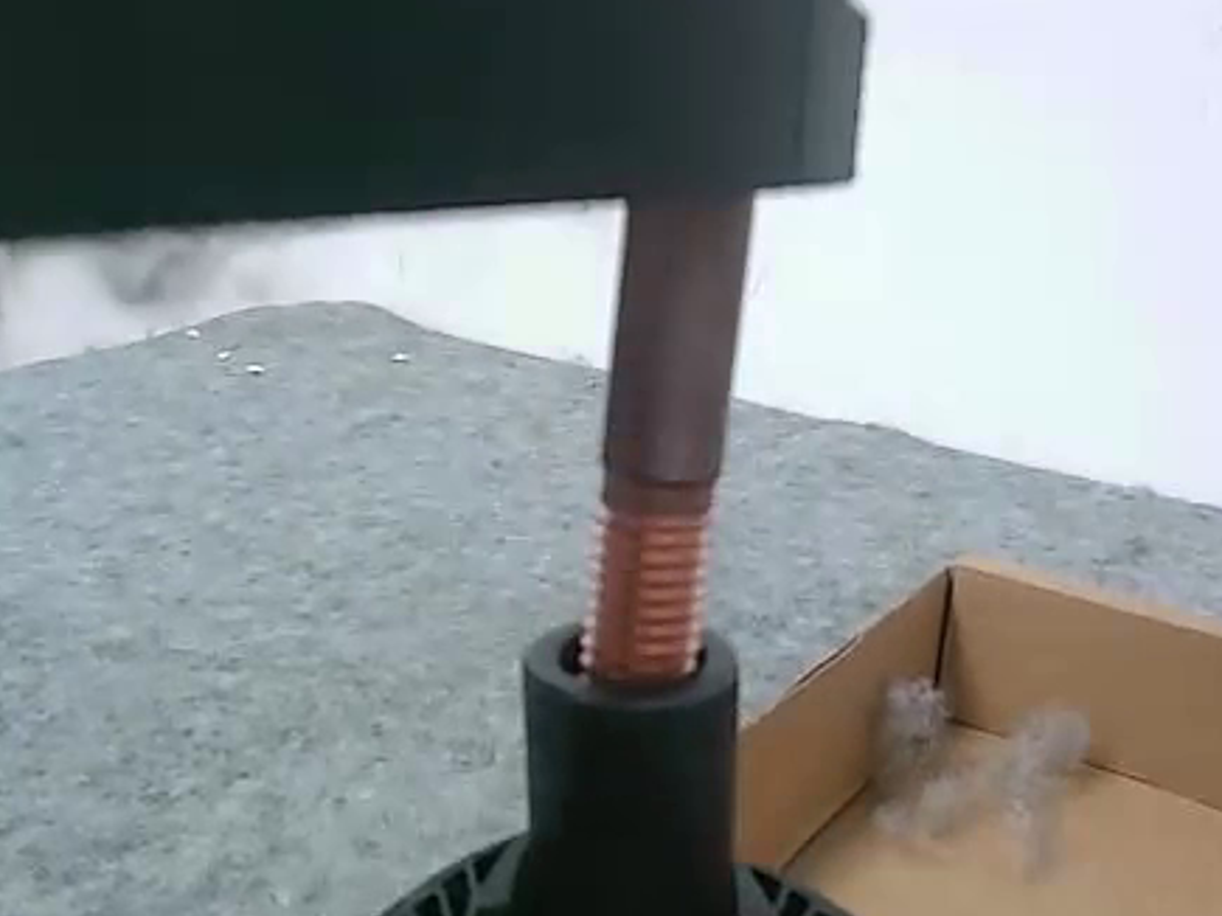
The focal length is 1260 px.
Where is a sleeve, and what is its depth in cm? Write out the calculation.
Location: (630, 838)
Edge pixels: (527, 836), (731, 846)
Size in pixels = √((731 − 527)² + (846 − 836)²) = 204 px
Actual size ≈ 1.8 cm
Depth = focal length × actual size ÷ size in pixels = 1260 × 1.8 ÷ 204 = 11.1 cm
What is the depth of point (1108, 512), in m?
0.461
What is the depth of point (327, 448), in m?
0.474
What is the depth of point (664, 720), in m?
0.103
